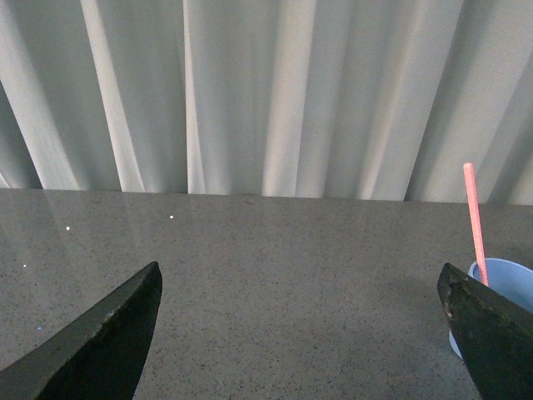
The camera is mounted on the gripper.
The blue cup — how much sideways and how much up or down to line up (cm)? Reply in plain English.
It needs 25.4cm right and 17.6cm down.
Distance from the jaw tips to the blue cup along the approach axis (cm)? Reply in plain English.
About 18.9cm along the axis.
